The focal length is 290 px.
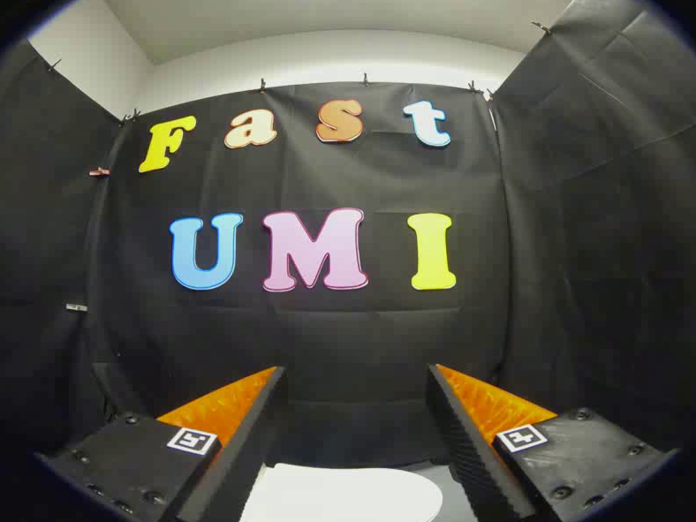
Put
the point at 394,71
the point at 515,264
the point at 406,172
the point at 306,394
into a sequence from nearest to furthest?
the point at 306,394
the point at 515,264
the point at 406,172
the point at 394,71

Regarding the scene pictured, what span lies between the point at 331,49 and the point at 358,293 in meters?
1.747

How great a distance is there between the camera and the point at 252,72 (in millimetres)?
1349

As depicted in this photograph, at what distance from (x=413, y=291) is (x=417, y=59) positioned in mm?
1681

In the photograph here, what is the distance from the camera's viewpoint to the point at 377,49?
139.3cm

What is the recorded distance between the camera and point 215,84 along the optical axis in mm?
1326

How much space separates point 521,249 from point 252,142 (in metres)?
1.274

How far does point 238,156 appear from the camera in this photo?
113.7 cm

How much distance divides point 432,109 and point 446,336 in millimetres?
1250

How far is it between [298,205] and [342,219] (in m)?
0.182

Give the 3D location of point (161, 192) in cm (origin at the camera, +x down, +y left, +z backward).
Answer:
(-34.0, 83.8, -106.8)

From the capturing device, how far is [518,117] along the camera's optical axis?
1.047 metres

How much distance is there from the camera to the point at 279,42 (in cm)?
141.5

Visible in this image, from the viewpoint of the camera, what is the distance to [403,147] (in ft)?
3.895

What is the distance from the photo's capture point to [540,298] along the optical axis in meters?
0.886

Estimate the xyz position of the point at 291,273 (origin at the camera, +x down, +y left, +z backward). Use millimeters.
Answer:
(50, 198, -994)

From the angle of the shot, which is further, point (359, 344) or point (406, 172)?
point (406, 172)

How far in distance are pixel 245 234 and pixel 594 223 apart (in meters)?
1.211

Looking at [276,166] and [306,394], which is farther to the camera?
[276,166]

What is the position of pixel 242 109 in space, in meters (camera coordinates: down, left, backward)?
(-0.886, 0.554, -1.232)

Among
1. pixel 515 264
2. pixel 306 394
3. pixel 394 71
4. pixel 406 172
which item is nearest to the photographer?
pixel 306 394

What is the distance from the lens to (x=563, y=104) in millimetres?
713
